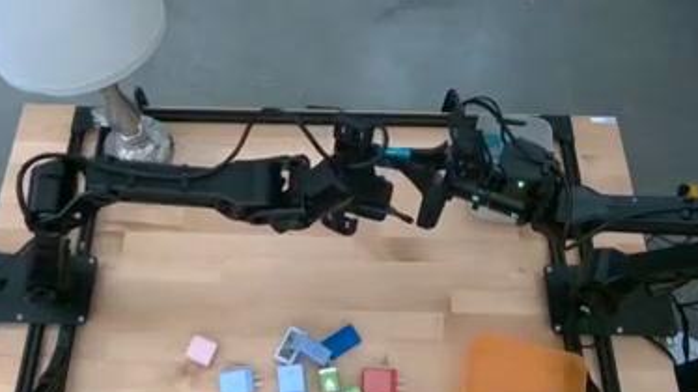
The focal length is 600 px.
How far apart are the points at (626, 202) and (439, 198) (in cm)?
23.6
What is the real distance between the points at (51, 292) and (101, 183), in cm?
34.3
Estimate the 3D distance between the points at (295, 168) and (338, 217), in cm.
15.6
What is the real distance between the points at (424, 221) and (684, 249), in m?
0.35
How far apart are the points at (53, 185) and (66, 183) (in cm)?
1.6
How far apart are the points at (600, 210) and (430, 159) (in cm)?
24.2
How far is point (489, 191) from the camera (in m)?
0.83
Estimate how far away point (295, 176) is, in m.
0.73
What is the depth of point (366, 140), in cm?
78.7
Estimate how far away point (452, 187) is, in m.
0.85
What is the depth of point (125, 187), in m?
0.68
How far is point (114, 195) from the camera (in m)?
0.68
